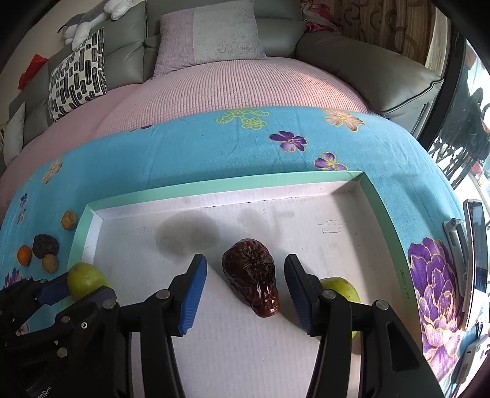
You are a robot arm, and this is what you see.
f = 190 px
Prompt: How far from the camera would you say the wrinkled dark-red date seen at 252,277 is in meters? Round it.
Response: 0.11 metres.

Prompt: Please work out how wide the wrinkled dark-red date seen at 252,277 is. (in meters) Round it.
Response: 0.03 metres.

